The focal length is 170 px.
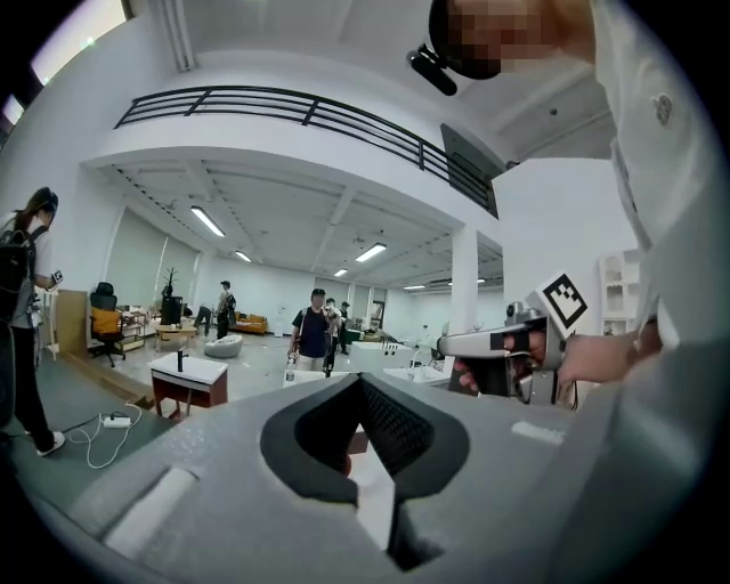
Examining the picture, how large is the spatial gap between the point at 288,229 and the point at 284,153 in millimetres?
2245

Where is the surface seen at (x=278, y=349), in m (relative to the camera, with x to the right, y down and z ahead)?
(-2.340, 1.683, 4.426)

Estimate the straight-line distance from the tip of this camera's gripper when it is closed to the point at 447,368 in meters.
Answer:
2.266

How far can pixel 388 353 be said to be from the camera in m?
4.106

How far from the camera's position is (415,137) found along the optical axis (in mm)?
1973

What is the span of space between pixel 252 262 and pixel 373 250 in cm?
431.1

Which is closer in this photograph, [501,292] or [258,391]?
[258,391]

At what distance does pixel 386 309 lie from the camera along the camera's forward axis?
540.2 centimetres

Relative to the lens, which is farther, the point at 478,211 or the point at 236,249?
the point at 236,249

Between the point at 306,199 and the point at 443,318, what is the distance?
15.912 feet

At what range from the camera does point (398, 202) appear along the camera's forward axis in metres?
1.795

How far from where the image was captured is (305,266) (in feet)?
17.183

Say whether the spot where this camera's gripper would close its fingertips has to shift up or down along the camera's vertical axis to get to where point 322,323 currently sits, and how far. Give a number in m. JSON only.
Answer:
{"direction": "down", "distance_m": 0.383}

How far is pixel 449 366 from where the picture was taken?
1.868 m

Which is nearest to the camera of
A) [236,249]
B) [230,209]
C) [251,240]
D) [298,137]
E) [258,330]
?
[298,137]

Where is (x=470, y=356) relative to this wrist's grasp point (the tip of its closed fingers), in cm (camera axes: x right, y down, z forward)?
(11.1, 2.0, 5.4)

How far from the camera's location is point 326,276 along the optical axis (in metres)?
5.422

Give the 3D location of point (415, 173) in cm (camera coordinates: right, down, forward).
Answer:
(62.3, -135.0, 172.8)

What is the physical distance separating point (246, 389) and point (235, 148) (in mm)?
3102

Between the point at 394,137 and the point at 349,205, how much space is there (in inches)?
46.28

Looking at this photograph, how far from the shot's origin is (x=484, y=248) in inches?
114.44

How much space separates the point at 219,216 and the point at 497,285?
6983 mm

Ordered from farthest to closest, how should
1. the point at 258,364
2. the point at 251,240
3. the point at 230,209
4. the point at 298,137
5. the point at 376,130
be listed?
1. the point at 251,240
2. the point at 258,364
3. the point at 230,209
4. the point at 376,130
5. the point at 298,137

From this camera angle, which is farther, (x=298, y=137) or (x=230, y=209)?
(x=230, y=209)

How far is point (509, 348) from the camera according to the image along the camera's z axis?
0.478ft

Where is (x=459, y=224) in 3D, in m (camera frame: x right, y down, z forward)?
(1.274, -0.867, 2.005)

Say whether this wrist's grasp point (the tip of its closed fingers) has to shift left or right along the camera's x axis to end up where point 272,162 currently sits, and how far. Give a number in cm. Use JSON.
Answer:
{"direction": "left", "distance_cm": 85.6}
